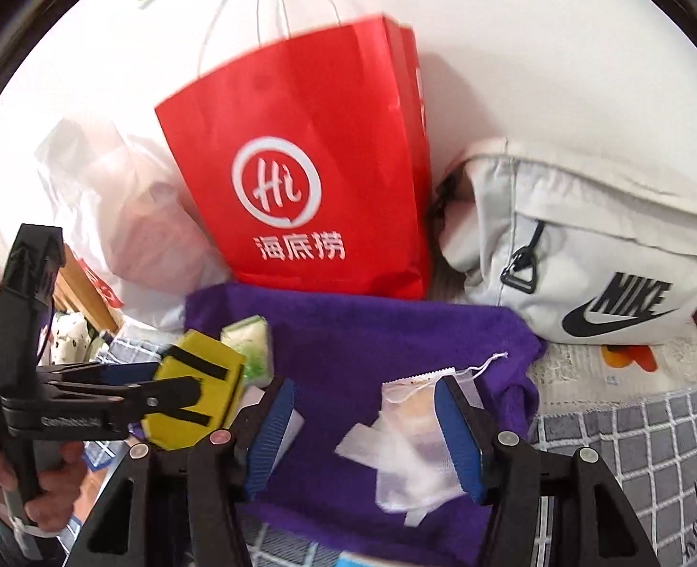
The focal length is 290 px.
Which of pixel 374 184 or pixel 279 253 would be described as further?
pixel 279 253

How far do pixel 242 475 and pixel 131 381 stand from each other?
19.3cm

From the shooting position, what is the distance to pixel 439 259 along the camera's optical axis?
343mm

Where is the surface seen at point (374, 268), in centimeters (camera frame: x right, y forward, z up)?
(2.3, 26.3, 1.4)

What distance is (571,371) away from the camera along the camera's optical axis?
203mm

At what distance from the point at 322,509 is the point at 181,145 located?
13.22 inches

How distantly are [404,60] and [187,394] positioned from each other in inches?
10.68

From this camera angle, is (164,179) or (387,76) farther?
(164,179)

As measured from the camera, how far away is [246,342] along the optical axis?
0.895 feet

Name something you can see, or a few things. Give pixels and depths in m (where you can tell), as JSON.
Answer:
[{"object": "grey checked bed cover", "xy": [666, 457]}, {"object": "red paper bag", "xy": [302, 173], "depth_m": 0.219}, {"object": "mesh drawstring pouch", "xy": [411, 462]}, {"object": "white plastic bag", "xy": [122, 211], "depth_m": 0.246}]

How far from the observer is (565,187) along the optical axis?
0.539 feet

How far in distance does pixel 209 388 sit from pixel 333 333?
0.133 meters

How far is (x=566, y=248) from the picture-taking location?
0.592 feet

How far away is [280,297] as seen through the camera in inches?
12.24

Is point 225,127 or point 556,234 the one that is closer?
point 556,234

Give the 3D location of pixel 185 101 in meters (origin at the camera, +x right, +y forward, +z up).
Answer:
(-0.146, 0.192, 0.165)

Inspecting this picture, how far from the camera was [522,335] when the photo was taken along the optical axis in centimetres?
20.5

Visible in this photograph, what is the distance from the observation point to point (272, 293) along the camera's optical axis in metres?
0.316
